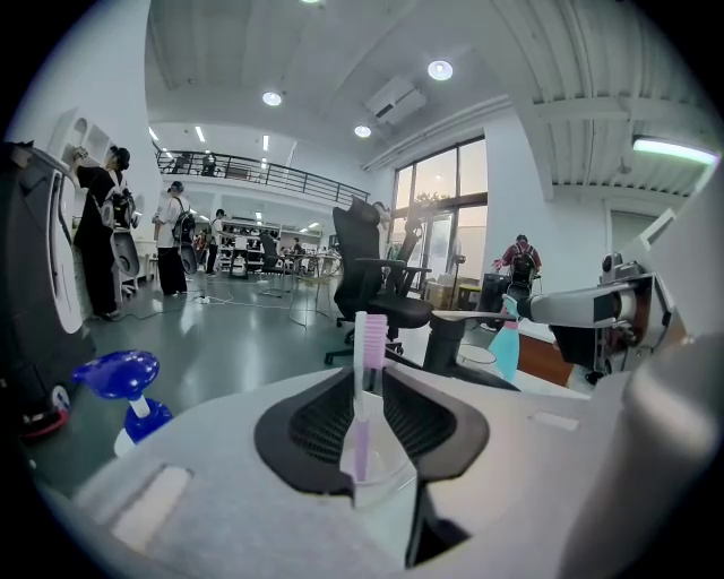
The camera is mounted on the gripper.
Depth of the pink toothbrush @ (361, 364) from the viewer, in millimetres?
95
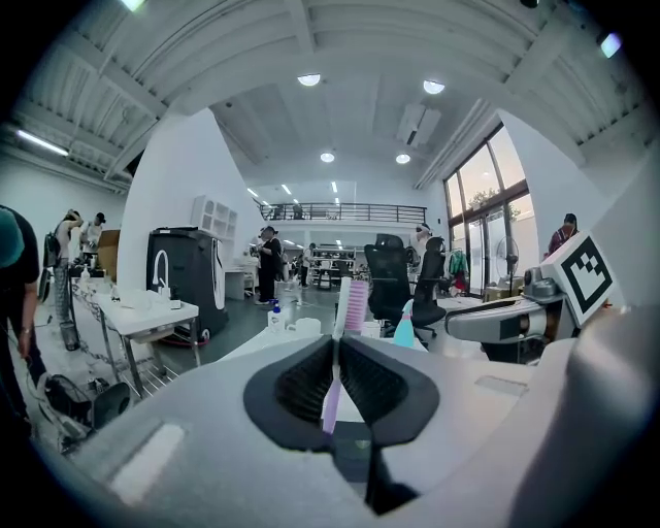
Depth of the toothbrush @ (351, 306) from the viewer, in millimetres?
99
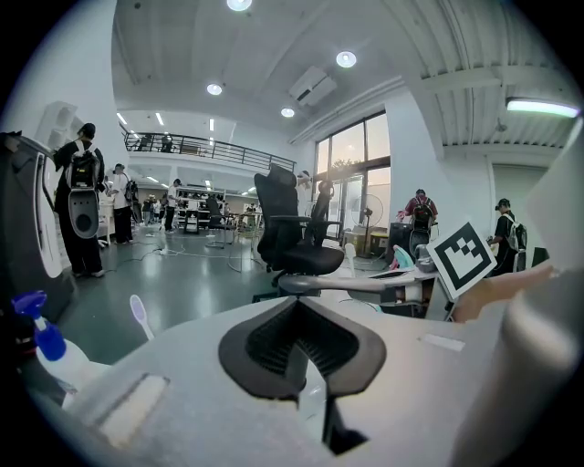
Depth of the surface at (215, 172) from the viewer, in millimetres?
4658
